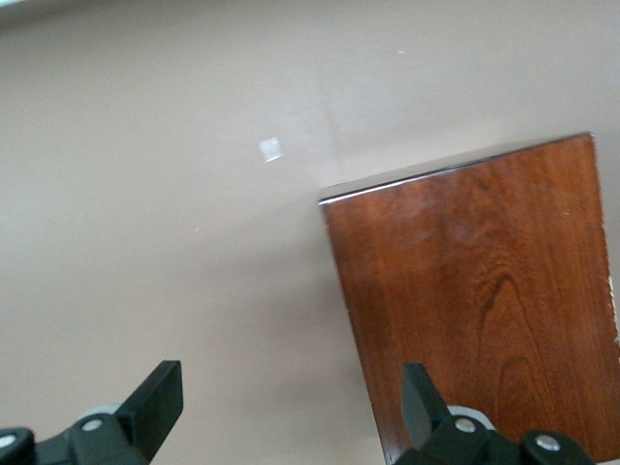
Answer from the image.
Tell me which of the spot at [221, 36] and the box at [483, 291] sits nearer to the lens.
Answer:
The nearer one is the box at [483, 291].
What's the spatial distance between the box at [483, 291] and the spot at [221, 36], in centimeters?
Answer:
They're about 47.9 cm apart.
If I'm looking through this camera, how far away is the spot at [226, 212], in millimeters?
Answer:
Roughly 573 mm.
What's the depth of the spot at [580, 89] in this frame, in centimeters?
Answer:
52.7 cm from the camera.
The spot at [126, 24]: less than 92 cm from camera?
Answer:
yes
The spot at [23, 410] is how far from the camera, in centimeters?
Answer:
It's roughly 64.0 cm from the lens.
